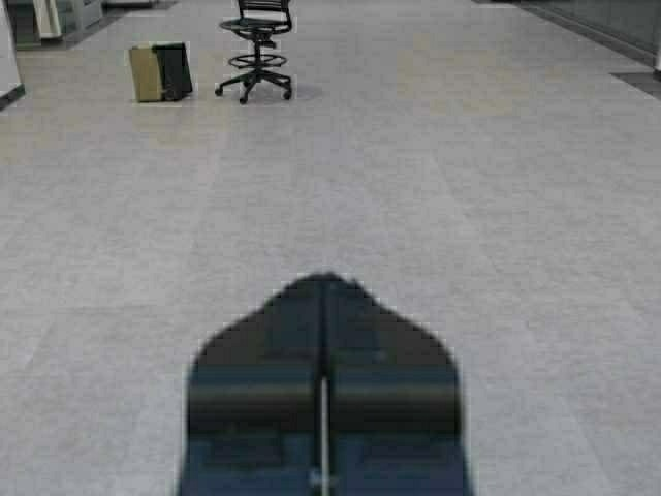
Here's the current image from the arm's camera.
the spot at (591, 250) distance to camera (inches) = 111.4
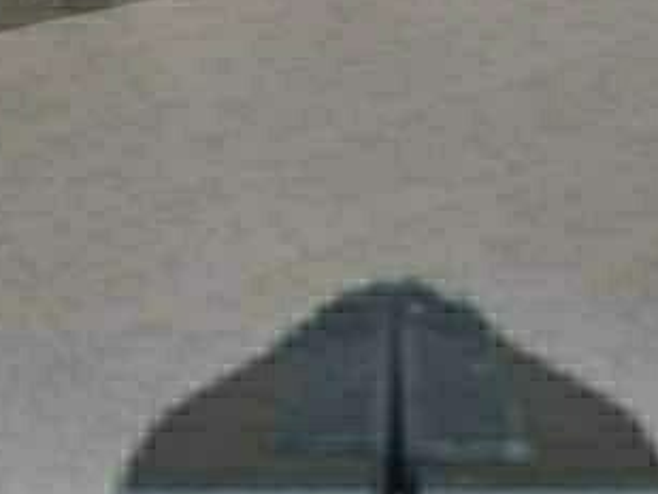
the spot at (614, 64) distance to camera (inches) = 146.3
